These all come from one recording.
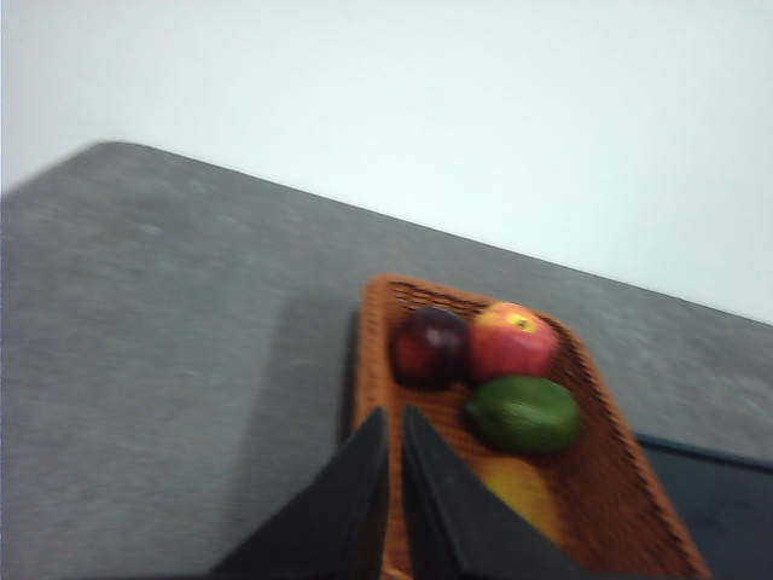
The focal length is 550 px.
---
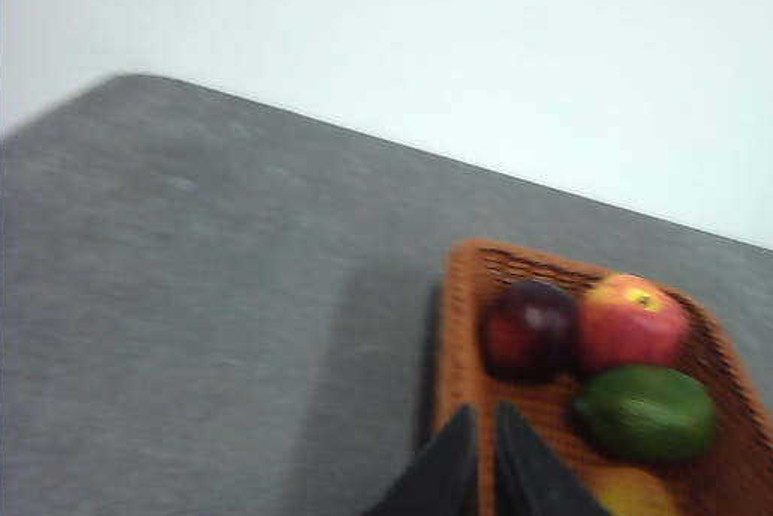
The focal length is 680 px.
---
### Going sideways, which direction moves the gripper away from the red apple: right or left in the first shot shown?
left

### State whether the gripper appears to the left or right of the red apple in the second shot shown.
left

